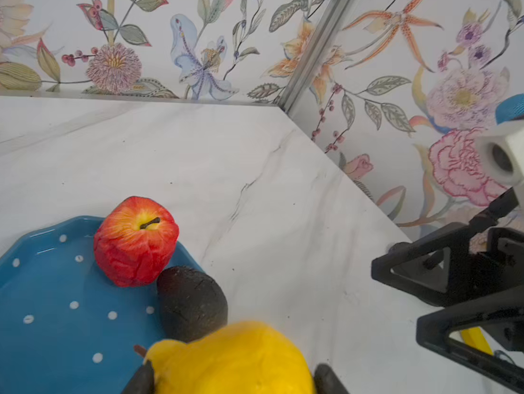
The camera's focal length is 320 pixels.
What gripper opening do I need for the apple at (136, 235)?
a) 6.4 centimetres b) 13.2 centimetres
a

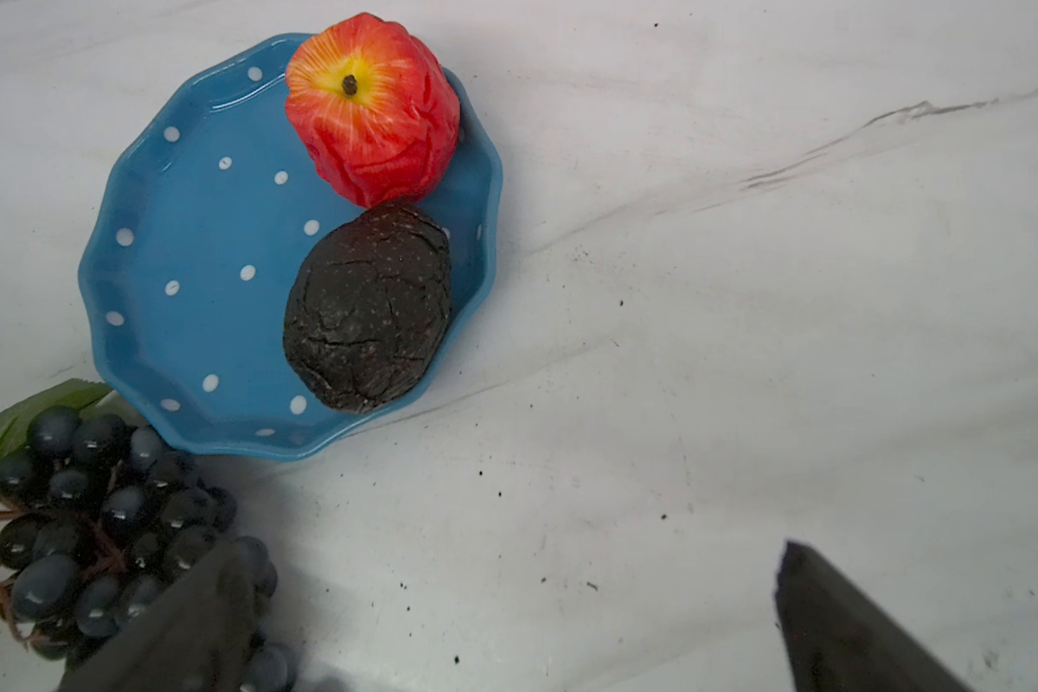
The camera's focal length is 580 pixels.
What gripper opening do I need for the blackish avocado at (366, 322)?
a) 5.6 centimetres b) 3.8 centimetres
a

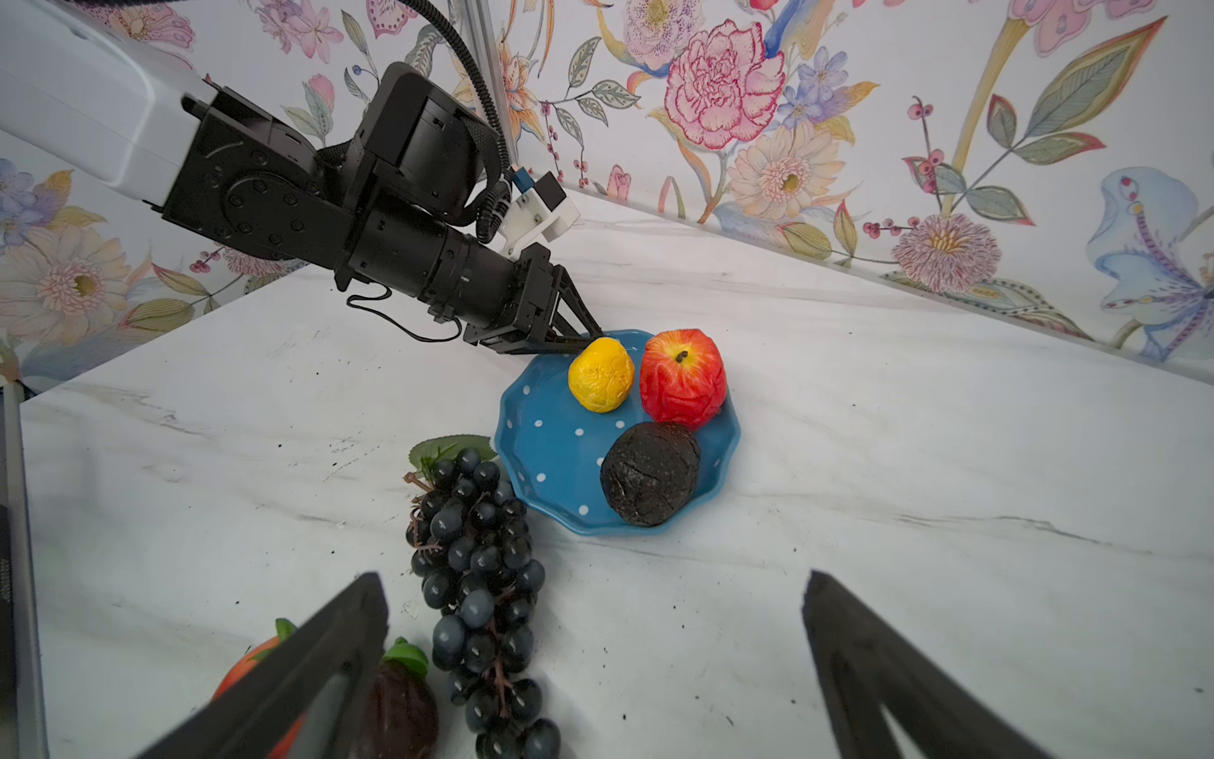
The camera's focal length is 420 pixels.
What gripper opening do I need for the small yellow fruit at (600, 370)?
a) 5.5 centimetres b) 2.5 centimetres c) 3.7 centimetres
a

